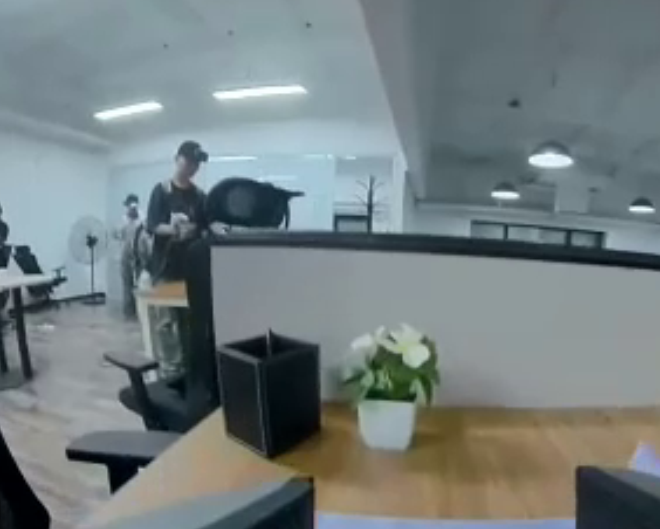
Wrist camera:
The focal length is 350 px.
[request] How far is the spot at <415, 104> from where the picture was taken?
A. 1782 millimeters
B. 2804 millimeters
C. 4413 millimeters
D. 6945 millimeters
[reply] B
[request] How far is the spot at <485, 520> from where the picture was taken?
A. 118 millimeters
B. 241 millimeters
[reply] B
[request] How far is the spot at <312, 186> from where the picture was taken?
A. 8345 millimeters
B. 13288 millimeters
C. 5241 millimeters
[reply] C
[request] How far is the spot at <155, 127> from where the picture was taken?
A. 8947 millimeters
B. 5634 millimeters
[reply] B
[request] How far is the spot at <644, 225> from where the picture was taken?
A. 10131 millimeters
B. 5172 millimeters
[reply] B
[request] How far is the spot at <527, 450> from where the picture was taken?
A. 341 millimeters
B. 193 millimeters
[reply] A
